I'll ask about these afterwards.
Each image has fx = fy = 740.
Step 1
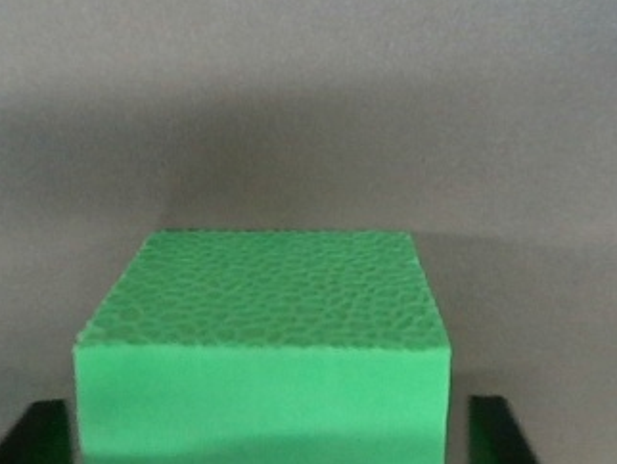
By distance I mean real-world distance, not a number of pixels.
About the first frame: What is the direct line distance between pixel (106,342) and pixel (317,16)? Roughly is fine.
The distance of pixel (106,342) from pixel (317,16) is about 8 centimetres.
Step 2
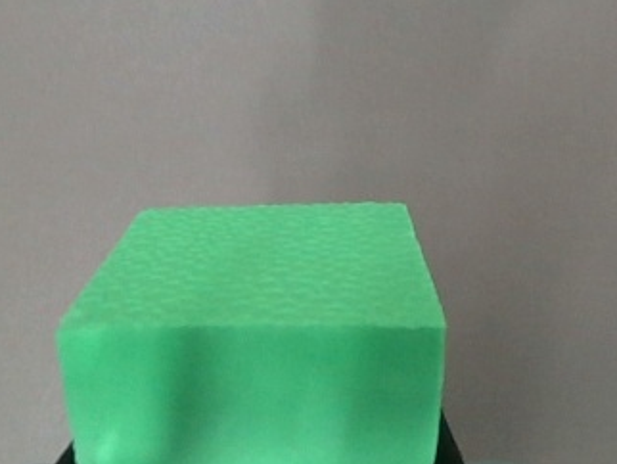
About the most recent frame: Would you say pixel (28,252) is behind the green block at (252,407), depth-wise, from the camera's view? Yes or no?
Yes.
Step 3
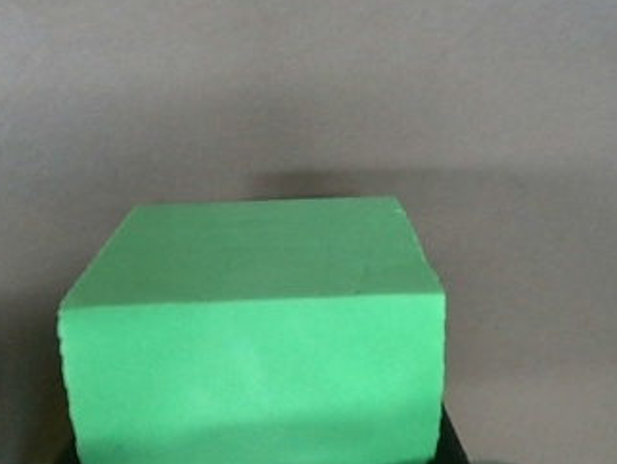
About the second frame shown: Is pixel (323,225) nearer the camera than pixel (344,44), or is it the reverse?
Between pixel (323,225) and pixel (344,44), the one more in the foreground is pixel (323,225).
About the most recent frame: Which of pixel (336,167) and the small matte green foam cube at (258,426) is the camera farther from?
For pixel (336,167) versus the small matte green foam cube at (258,426), the deeper object is pixel (336,167).
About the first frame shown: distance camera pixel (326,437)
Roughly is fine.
Pixel (326,437) is at a depth of 12 centimetres.
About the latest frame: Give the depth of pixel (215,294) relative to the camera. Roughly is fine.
From the lens, pixel (215,294) is about 12 centimetres away.
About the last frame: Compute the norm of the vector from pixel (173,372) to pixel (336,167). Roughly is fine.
The straight-line distance between pixel (173,372) and pixel (336,167) is 10 centimetres.
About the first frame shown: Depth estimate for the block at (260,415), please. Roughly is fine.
The camera sees the block at (260,415) at a depth of 12 centimetres.
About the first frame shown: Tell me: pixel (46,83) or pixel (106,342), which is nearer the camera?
Between pixel (46,83) and pixel (106,342), the one more in the foreground is pixel (106,342).
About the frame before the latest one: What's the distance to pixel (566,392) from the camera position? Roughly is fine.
The camera sees pixel (566,392) at a depth of 32 centimetres.
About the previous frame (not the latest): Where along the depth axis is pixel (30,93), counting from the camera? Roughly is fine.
In camera coordinates, pixel (30,93) has a depth of 28 centimetres.
